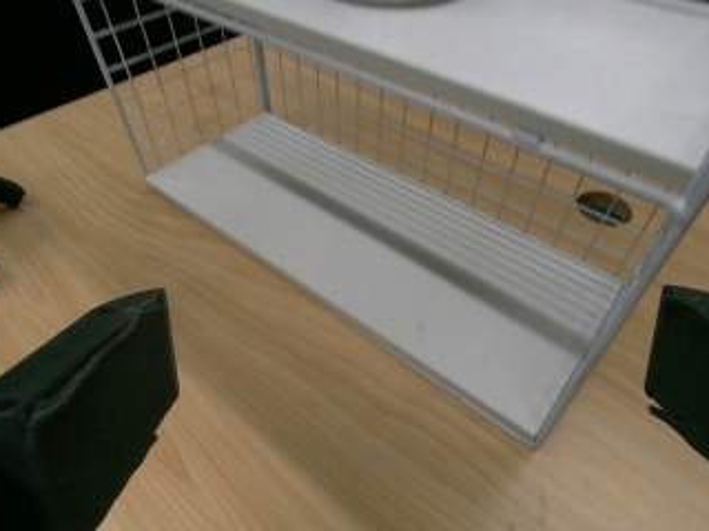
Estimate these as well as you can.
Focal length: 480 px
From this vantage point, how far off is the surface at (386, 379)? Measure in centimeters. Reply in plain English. The surface at (386, 379) lies at roughly 31.7 cm from the camera.
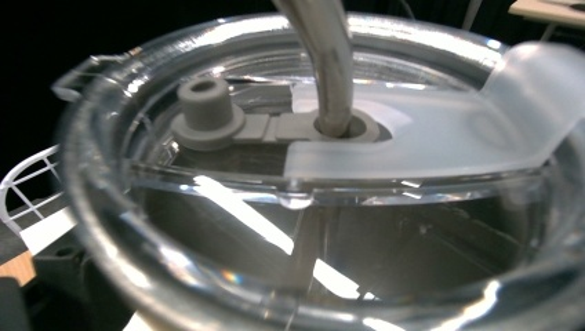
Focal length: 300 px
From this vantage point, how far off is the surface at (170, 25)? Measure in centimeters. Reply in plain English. The surface at (170, 25) lies at roughly 121.8 cm from the camera.
